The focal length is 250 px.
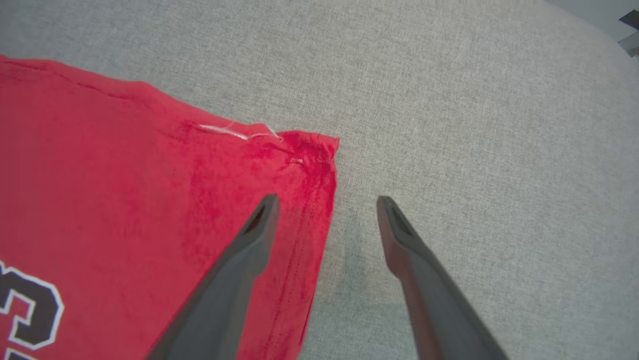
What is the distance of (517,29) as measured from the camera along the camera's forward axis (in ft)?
0.664

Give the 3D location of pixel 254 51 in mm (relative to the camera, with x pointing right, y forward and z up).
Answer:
(-44, 168, 89)

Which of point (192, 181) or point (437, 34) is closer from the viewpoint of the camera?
point (192, 181)

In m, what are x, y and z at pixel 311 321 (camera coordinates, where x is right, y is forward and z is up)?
(-0.004, 0.150, -0.088)

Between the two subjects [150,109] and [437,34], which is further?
[437,34]

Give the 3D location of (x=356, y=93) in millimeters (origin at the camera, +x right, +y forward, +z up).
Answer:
(26, 171, 60)

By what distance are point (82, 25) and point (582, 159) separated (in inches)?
15.39

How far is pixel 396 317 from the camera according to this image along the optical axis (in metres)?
0.155

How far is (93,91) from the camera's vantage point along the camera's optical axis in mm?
150

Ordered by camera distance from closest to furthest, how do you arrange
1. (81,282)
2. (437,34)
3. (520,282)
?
(81,282) < (520,282) < (437,34)

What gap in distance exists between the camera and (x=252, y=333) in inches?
5.65

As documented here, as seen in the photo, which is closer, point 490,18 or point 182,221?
point 182,221

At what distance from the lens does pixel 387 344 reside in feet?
0.501

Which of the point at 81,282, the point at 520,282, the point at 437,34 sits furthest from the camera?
the point at 437,34

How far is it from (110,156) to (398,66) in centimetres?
20.2

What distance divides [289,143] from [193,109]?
0.062 meters

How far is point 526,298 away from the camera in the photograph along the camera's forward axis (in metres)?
0.165

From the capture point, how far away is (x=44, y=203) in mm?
141

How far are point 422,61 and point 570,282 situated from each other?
198 mm

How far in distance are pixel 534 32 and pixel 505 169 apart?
0.137 meters

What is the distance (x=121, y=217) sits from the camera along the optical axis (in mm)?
143

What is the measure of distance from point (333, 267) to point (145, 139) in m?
0.140

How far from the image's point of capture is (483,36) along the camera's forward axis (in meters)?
0.195
